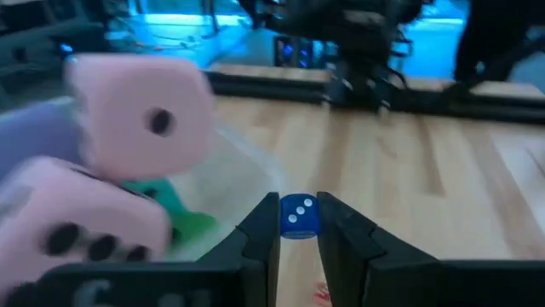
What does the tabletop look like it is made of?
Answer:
The tabletop looks like light-coloured wood.
Please compute the straight-line distance between the tiny blue die at (298, 216) and the spot at (422, 169). Measure in metres. Tell me briefly.
Answer:
Straight line: 0.347 m.
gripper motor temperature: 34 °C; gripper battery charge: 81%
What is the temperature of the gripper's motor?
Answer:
The gripper's motor is at 34 °C.
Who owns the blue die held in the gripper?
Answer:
The photo can't show who owns the blue die.
What's the depth to the spot at (301, 135)? Measure in metres. Tell me briefly.
Answer:
Maybe 0.474 m.
quick check: the tiny blue die at (298, 216) or the spot at (134, 225) closer to cam? Tell me briefly.
Answer:
Looks like the tiny blue die at (298, 216).
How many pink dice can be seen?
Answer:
Two pink dice can be seen.
